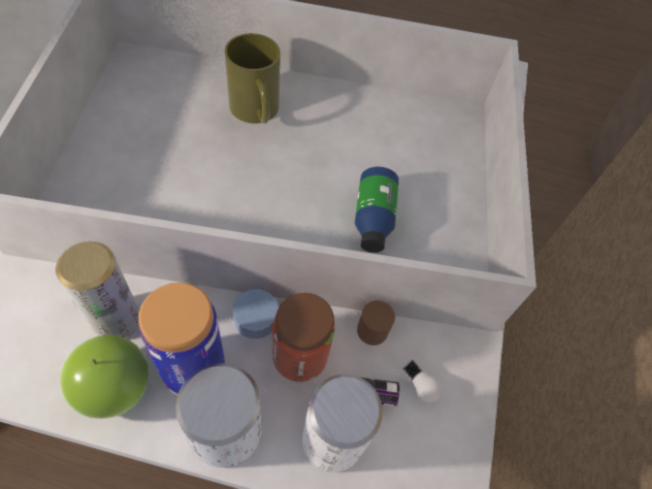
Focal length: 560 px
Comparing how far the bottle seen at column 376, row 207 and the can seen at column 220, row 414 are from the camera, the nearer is the can.
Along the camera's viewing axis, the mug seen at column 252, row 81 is 74.9 cm out.
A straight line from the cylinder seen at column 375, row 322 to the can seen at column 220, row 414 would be 20.8 cm long.
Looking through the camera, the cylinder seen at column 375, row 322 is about 62.6 cm away.
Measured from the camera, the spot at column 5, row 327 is 63.1 cm away.
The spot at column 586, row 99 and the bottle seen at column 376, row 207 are 168.5 cm apart.
